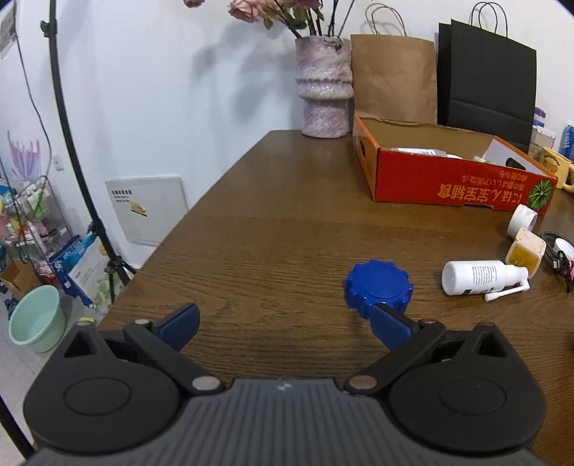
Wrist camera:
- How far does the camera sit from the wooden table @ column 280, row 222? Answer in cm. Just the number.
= 29.4
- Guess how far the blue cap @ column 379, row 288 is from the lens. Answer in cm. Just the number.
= 18.2
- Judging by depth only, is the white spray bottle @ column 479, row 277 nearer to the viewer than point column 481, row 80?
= yep
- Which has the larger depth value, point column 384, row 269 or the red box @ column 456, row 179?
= red box @ column 456, row 179
